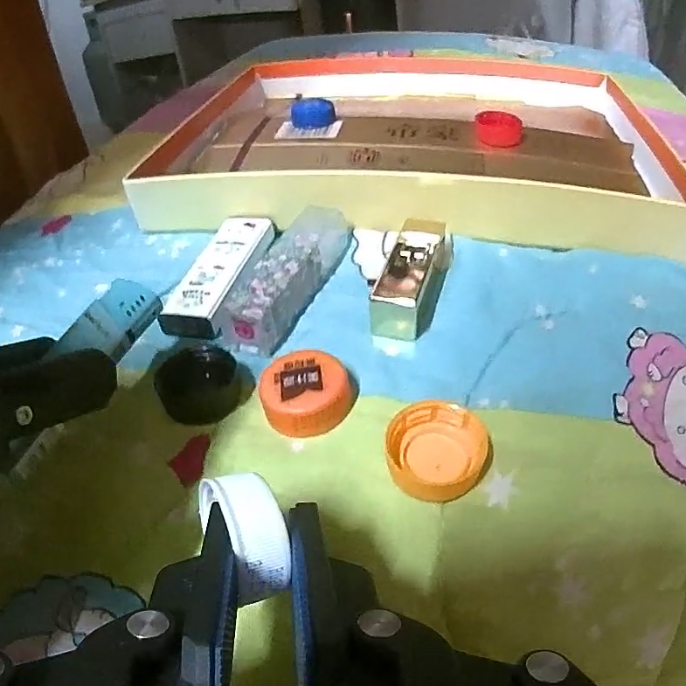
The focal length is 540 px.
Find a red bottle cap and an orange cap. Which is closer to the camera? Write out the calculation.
Red bottle cap: pixel (498, 128), depth ≈ 28.0 cm
Orange cap: pixel (304, 389), depth ≈ 17.3 cm
Comparison: 17.3 < 28.0
Answer: orange cap
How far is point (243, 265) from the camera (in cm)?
23.5
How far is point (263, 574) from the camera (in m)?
0.108
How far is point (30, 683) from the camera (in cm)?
6.3
